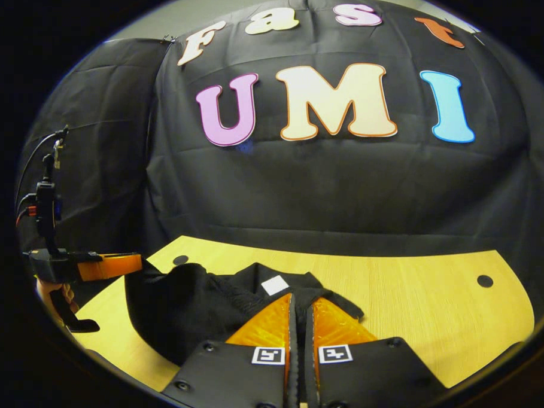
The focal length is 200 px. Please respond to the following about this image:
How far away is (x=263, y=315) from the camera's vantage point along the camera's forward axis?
0.325 ft

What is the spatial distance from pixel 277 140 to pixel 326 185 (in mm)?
222

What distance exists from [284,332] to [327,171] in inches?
21.81

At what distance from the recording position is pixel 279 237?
0.714 m

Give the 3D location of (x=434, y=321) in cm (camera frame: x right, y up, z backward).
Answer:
(26.6, -21.9, -18.4)

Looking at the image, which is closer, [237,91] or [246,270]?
[246,270]

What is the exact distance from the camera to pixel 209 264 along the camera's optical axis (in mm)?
484

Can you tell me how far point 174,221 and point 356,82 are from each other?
100.7 cm

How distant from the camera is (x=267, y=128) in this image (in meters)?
0.604

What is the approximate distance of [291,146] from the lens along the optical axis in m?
0.594

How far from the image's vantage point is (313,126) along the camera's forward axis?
1.800ft

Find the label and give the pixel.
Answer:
(276, 285)

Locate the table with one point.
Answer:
(432, 311)

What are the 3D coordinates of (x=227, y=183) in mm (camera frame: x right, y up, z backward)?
(-168, 87, -723)

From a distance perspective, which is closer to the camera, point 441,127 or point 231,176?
point 441,127

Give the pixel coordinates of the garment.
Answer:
(187, 311)

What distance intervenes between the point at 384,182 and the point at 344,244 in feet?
0.889

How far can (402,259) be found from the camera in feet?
1.255

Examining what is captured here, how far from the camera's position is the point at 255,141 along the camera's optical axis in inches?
24.94

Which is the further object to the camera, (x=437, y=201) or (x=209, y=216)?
(x=209, y=216)
